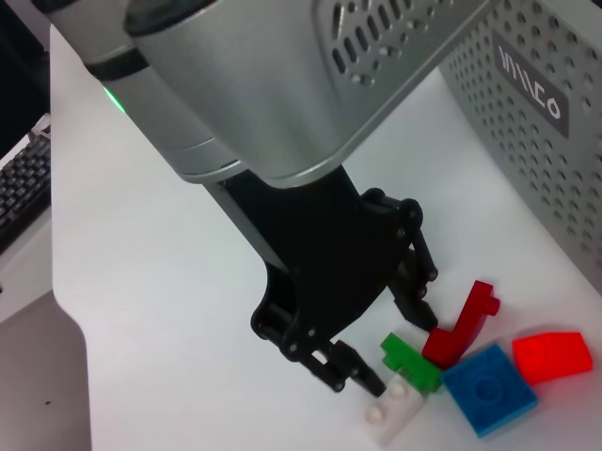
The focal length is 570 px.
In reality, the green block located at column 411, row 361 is 1.4 centimeters wide.
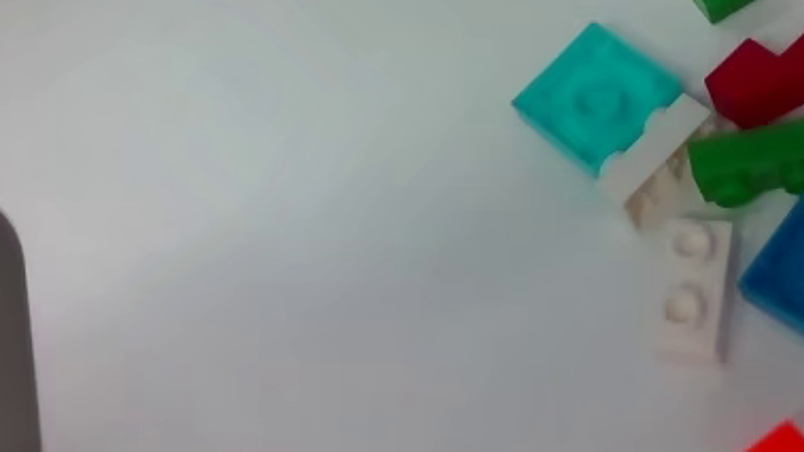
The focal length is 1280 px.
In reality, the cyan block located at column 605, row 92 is 3.2 centimeters wide.
